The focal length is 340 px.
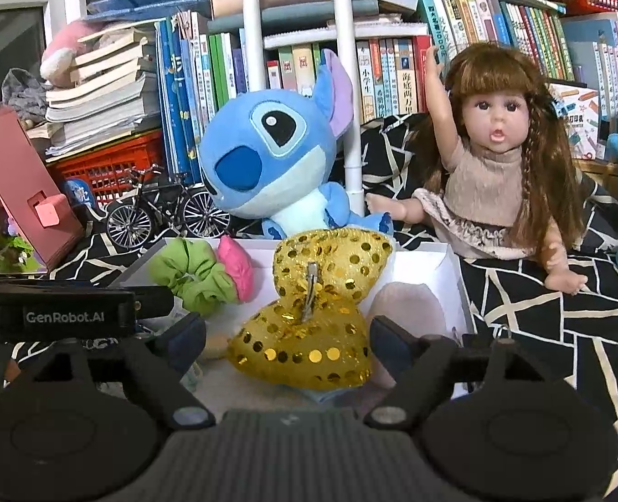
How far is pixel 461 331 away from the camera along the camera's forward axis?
8.30 inches

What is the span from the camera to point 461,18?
338mm

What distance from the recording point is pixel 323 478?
42mm

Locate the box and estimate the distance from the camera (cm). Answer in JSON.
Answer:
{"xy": [455, 274], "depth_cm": 26.0}

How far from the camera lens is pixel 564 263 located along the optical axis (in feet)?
0.860

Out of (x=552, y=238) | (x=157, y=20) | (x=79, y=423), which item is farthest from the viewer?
(x=157, y=20)

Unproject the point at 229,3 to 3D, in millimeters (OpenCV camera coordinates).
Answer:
(-98, -318, 343)

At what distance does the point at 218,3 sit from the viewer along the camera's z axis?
13.65 inches

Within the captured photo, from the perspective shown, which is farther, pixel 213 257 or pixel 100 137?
pixel 100 137

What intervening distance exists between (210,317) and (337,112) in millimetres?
227

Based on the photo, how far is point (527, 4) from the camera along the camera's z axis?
0.299m

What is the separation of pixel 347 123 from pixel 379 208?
0.092 m

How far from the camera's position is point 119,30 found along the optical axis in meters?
0.353

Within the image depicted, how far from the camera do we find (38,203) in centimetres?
37.4

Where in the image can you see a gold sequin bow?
(313, 311)

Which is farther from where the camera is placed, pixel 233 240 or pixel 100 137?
pixel 100 137

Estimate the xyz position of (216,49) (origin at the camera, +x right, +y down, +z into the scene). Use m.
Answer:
(-0.115, -0.255, 0.366)

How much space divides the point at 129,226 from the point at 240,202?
7.60 inches

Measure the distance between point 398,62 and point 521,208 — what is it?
224mm
